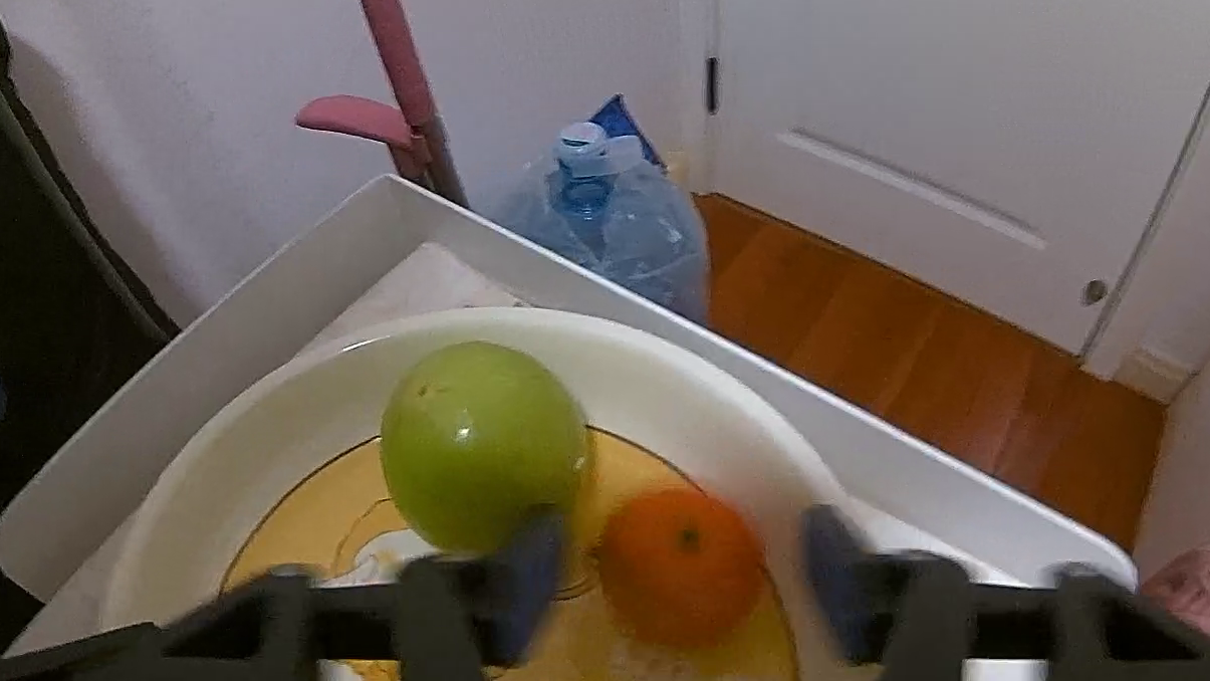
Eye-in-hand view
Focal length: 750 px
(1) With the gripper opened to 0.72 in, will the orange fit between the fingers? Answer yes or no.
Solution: no
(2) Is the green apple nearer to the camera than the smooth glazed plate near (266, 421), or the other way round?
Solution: green apple
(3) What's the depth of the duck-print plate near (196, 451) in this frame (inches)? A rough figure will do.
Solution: 7
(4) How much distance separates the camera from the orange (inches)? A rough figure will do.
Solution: 7
